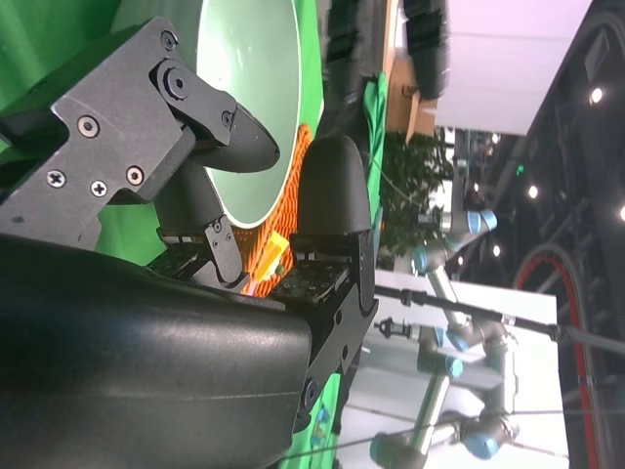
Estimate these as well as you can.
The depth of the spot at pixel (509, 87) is 2.49 m.
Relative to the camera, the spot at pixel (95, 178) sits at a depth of 0.09 m.
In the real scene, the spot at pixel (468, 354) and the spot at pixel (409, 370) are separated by 0.28 m, point to point.
